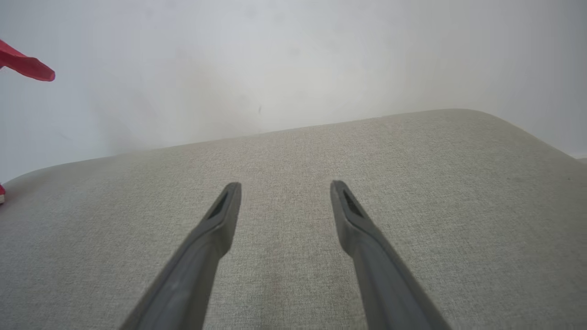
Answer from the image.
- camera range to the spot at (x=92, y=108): 0.538 meters
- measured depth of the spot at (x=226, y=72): 0.495 meters
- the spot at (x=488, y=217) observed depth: 0.190 meters
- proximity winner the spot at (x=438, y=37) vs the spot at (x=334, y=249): the spot at (x=334, y=249)
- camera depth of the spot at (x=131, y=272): 0.194 meters
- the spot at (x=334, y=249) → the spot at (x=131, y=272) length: 0.179 meters
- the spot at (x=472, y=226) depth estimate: 0.185 meters
